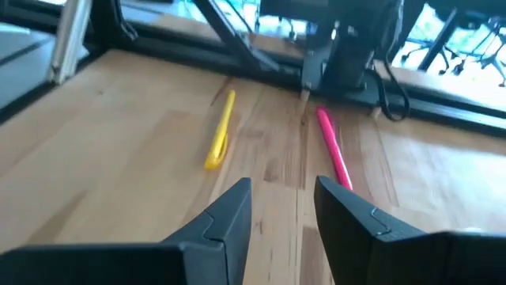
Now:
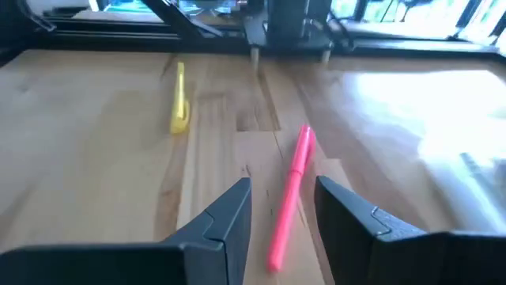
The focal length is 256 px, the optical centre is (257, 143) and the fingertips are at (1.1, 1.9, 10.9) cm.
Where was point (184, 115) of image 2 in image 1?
[221, 151]
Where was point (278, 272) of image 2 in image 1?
out of view
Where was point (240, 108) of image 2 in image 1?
[273, 155]
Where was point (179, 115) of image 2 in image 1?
[217, 149]
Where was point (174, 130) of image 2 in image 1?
[208, 165]
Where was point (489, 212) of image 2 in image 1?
out of view
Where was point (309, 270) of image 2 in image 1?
out of view
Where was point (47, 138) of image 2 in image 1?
[105, 147]
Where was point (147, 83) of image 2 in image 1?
[198, 106]
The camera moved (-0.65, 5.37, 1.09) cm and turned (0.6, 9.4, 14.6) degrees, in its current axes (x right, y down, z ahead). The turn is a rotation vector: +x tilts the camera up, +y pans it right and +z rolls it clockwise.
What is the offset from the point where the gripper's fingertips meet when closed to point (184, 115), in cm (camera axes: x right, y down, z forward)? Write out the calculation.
Match in image 1: (221, 151)
Lens distortion: small
Without the rotation = (221, 151) rotated by (-0.6, -9.4, -14.6) degrees = (181, 169)
Disparity in y = 169 − 115 = 54 px
Pixels from centre = 169 − 143 = 26 px
Depth = (focal length × move down − pixels from centre × move ahead) ÷ disparity = (256 × 5.37 − 26 × 1.09) ÷ 54 = (1374.72 − 28.34) ÷ 54 = 1346.38 ÷ 54 = 24.9 cm
Right of the camera = (x − centre x) × depth ÷ focal length = (184 − 257) × 24.9 ÷ 256 = -7.1 cm
Down from the camera = (y − centre y) × depth ÷ focal length = (115 − 143) × 24.9 ÷ 256 = -2.7 cm
From the fingertips = (right, down, depth) − fingertips = (-7.1, -2.7, 24.9) − (1.1, 1.9, 10.9) = (-8.2, -4.6, 14.0) cm
Would the fingertips close on that exact spot? no
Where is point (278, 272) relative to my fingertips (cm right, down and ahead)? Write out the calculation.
Match in image 1: out of view, so can't triangulate
Estimated depth ≈ 14.8 cm
Right of the camera = (x − centre x) × depth ÷ focal length = (278 − 257) × 14.8 ÷ 256 = 1.2 cm
Down from the camera = (y − centre y) × depth ÷ focal length = (272 − 143) × 14.8 ÷ 256 = 7.5 cm
From the fingertips = (right, down, depth) − fingertips = (1.2, 7.5, 14.8) − (1.1, 1.9, 10.9) = (0.1, 5.6, 3.9) cm
Would the fingertips close on that exact spot? no
